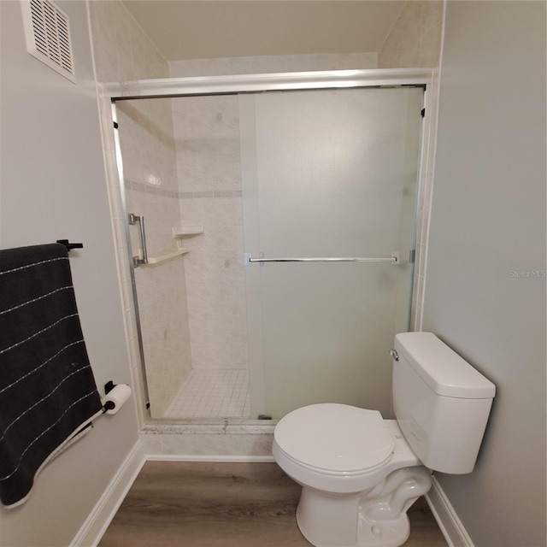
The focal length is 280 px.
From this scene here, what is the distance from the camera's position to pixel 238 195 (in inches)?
83.9

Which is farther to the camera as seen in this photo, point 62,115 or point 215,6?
point 215,6

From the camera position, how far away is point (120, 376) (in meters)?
1.37

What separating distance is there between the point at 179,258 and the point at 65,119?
1.21 metres

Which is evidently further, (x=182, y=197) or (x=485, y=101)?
(x=182, y=197)

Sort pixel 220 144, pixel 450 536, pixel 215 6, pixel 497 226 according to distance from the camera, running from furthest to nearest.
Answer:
1. pixel 220 144
2. pixel 215 6
3. pixel 450 536
4. pixel 497 226

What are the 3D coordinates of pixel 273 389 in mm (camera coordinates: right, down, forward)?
(2, 658, 1573)

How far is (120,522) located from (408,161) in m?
2.12

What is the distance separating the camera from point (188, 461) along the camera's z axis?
5.10 feet

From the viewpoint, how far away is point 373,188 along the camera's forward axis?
4.49 feet

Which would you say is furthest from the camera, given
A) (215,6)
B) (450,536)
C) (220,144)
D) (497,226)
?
(220,144)

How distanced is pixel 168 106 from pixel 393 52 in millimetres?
1511

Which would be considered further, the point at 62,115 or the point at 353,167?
the point at 353,167

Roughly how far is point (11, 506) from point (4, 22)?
137cm

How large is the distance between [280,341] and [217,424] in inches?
23.2

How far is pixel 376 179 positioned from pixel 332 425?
1.14 meters

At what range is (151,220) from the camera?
1.69 m

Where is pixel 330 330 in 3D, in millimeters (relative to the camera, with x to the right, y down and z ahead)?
(309, 309, 1505)

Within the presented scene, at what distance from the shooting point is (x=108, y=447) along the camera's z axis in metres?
1.28

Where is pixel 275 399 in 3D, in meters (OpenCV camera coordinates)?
(0.01, 0.72, 1.58)

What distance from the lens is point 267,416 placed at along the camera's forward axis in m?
1.59

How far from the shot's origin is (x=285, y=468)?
1030 millimetres

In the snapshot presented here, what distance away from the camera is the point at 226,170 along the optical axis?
2.11 m
